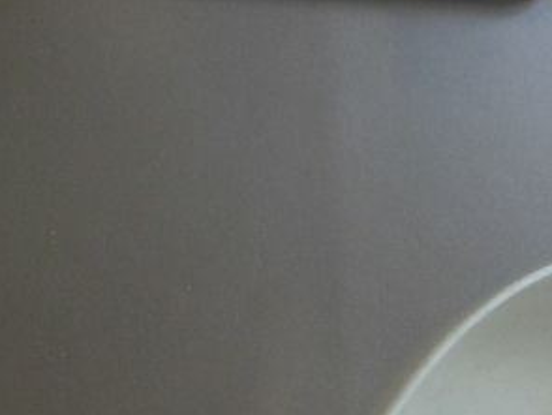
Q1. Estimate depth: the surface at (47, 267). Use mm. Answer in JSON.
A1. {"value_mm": 329}

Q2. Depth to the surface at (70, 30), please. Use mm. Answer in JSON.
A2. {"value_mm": 341}

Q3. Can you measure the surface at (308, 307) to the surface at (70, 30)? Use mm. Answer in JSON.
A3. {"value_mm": 157}

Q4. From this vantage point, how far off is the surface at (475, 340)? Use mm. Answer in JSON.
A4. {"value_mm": 202}

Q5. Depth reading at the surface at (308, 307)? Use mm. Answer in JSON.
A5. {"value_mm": 390}

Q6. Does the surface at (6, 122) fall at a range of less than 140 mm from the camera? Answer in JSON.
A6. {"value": false}

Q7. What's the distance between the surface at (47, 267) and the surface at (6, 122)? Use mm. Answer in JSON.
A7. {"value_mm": 57}

